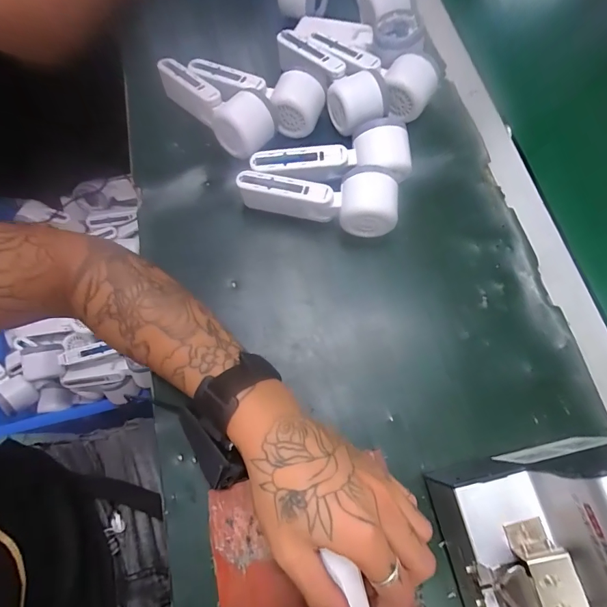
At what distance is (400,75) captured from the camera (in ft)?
1.43

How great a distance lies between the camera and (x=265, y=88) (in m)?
0.42

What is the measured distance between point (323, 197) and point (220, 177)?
129 millimetres

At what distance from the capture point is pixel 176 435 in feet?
1.16

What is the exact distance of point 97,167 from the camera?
0.68 metres

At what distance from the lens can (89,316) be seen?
32.2cm

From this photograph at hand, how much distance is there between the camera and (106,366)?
625 mm

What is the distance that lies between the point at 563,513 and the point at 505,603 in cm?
7.0

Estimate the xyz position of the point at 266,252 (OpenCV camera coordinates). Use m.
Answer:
(-0.041, -0.056, 0.421)

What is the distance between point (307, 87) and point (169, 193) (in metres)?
0.19

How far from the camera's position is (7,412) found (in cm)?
65.9

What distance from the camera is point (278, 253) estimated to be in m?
0.42

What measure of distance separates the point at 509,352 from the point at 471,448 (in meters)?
0.10

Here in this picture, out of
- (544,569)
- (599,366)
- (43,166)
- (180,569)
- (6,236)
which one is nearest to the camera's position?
(544,569)

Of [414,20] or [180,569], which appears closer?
[180,569]

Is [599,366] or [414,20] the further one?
[414,20]

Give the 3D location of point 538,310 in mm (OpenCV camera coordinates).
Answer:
(232, 7, 381)

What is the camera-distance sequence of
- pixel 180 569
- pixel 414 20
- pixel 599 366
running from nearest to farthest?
pixel 180 569
pixel 599 366
pixel 414 20

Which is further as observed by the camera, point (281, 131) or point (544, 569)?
point (281, 131)

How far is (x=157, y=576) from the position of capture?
41.5 cm

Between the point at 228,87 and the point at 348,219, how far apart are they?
0.657 ft

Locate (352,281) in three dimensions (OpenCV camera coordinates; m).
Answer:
(0.051, -0.023, 0.399)

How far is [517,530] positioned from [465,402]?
0.12 m
